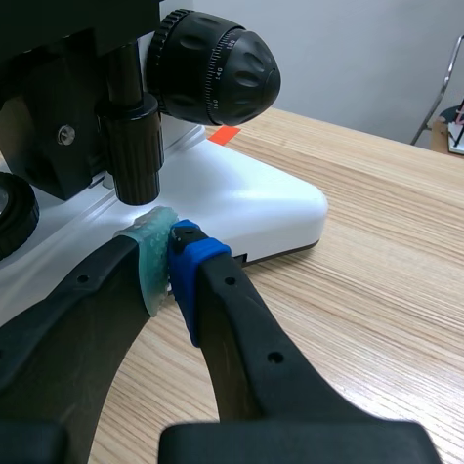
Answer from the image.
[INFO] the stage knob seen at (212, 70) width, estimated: 67 mm.
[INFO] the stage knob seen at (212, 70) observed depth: 178 mm.
